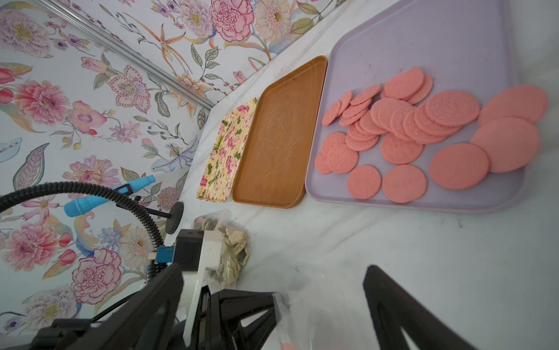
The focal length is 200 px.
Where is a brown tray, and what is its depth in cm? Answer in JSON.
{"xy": [272, 168], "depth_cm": 40.4}
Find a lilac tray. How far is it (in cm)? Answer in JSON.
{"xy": [451, 38], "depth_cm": 23.3}
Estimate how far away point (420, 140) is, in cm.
20.5
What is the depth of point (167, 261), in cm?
18.0
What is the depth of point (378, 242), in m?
0.217
